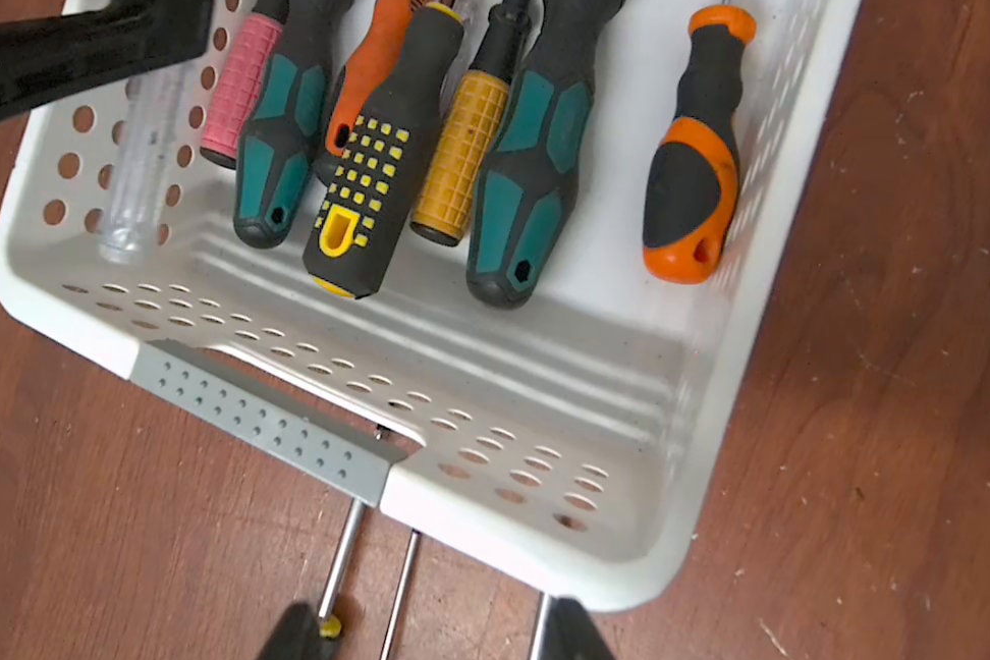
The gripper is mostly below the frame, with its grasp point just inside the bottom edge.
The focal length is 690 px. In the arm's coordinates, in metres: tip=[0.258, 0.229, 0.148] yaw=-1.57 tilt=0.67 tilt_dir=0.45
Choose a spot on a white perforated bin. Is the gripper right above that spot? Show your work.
White perforated bin: pixel (562, 401)
Spot straight below the gripper: (515, 532)
Gap right in the picture ≈ -0.001 m
Gap up in the picture ≈ 0.020 m
Picture right, in the arm's axes = (cos(yaw), sin(yaw)) = (cos(-1.57), sin(-1.57)) = (0.001, -1.000)
Picture up, in the arm's axes = (-sin(yaw), cos(yaw)) = (1.000, 0.001)
Move = gap right * picture right + gap up * picture up = -0.001 * (0.001, -1.000) + 0.020 * (1.000, 0.001) = (0.020, 0.001) m
Goal = tip + move = (0.258, 0.229) + (0.020, 0.001) = (0.278, 0.230) m
Distance to move = sqrt(0.020^2 + 0.001^2) = 0.02002 m
Lined up (within 0.02 m)? 0.02002 >= 0.02, so no
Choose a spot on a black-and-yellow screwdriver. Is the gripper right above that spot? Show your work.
Black-and-yellow screwdriver: pixel (392, 147)
Spot straight below the gripper: (515, 532)
Gap right in the picture ≈ -0.047 m
Gap up in the picture ≈ 0.096 m
Picture right, in the arm's axes = (cos(yaw), sin(yaw)) = (cos(-1.57), sin(-1.57)) = (0.001, -1.000)
Picture up, in the arm's axes = (-sin(yaw), cos(yaw)) = (1.000, 0.001)
Move = gap right * picture right + gap up * picture up = -0.047 * (0.001, -1.000) + 0.096 * (1.000, 0.001) = (0.096, 0.047) m
Goal = tip + move = (0.258, 0.229) + (0.096, 0.047) = (0.354, 0.276) m
Distance to move = sqrt(0.096^2 + 0.047^2) = 0.107 m
Lined up (within 0.02 m)? 0.107 >= 0.02, so no
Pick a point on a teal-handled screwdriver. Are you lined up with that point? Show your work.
Teal-handled screwdriver: pixel (528, 180)
Spot straight below the gripper: (515, 532)
Gap right in the picture ≈ -0.005 m
Gap up in the picture ≈ 0.084 m
Picture right, in the arm's axes = (cos(yaw), sin(yaw)) = (cos(-1.57), sin(-1.57)) = (0.001, -1.000)
Picture up, in the arm's axes = (-sin(yaw), cos(yaw)) = (1.000, 0.001)
Move = gap right * picture right + gap up * picture up = -0.005 * (0.001, -1.000) + 0.084 * (1.000, 0.001) = (0.084, 0.005) m
Goal = tip + move = (0.258, 0.229) + (0.084, 0.005) = (0.342, 0.234) m
Distance to move = sqrt(0.084^2 + 0.005^2) = 0.084 m
Lined up (within 0.02 m)? 0.084 >= 0.02, so no
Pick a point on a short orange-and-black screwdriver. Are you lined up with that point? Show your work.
Short orange-and-black screwdriver: pixel (691, 172)
Spot straight below the gripper: (515, 532)
Gap right in the picture ≈ 0.042 m
Gap up in the picture ≈ 0.084 m
Picture right, in the arm's axes = (cos(yaw), sin(yaw)) = (cos(-1.57), sin(-1.57)) = (0.001, -1.000)
Picture up, in the arm's axes = (-sin(yaw), cos(yaw)) = (1.000, 0.001)
Move = gap right * picture right + gap up * picture up = 0.042 * (0.001, -1.000) + 0.084 * (1.000, 0.001) = (0.084, -0.042) m
Goal = tip + move = (0.258, 0.229) + (0.084, -0.042) = (0.342, 0.187) m
Distance to move = sqrt(0.084^2 + (-0.042)^2) = 0.094 m
Lined up (within 0.02 m)? 0.094 >= 0.02, so no
